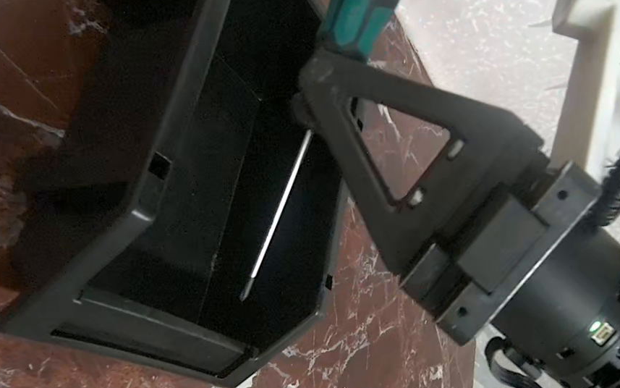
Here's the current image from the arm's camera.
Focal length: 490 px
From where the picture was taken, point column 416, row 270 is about 0.160 metres away.
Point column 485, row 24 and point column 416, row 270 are 0.497 metres apart.
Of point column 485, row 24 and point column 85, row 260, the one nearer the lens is point column 85, row 260.
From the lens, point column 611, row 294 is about 0.158 metres away.
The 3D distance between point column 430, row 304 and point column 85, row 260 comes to 0.114 metres.
